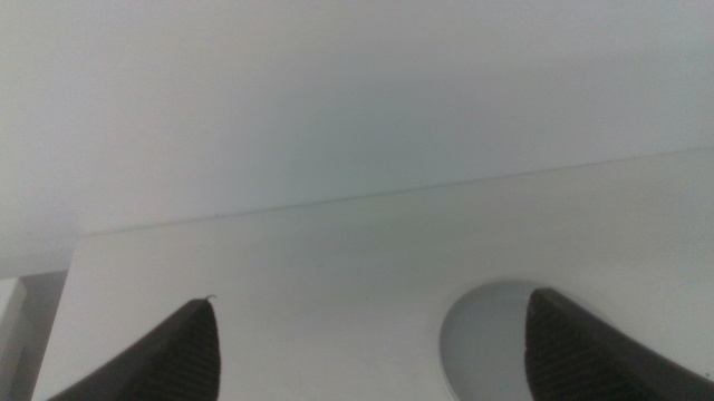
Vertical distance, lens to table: 44.6 centimeters.
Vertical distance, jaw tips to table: 34.5 centimeters.
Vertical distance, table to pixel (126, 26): 26.1 centimeters.
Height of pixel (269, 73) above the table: 19.7 centimeters.
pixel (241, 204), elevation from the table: 1.8 centimeters.
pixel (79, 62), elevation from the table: 22.9 centimeters.
